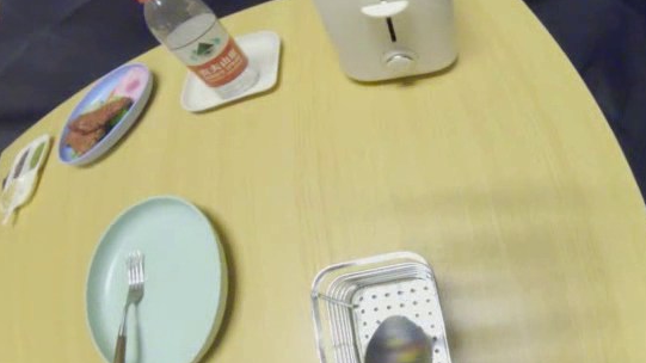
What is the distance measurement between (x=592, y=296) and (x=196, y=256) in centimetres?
37.8

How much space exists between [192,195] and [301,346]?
0.764 ft

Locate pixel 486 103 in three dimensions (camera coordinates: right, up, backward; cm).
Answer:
(16.4, 10.4, -37.8)

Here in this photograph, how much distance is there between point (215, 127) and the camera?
47.2 centimetres

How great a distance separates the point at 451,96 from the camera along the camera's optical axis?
394 mm

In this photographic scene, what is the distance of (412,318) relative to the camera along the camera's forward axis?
0.28 metres

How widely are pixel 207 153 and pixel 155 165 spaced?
0.09 m

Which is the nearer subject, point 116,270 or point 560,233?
point 560,233

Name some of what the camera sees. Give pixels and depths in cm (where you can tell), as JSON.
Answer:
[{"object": "plate", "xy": [183, 248], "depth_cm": 38.7}, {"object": "spoon", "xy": [398, 358]}, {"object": "wire cutlery holder", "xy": [337, 319]}]

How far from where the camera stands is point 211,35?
0.38 m

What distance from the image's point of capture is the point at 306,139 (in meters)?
0.41

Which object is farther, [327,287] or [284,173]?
[284,173]

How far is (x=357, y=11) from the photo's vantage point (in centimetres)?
31.3

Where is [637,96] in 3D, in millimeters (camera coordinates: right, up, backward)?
(569, 247, -548)

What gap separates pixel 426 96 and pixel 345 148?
11.1cm

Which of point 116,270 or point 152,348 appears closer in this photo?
point 152,348

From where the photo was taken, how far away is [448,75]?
410 mm

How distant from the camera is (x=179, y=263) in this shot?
38.1cm
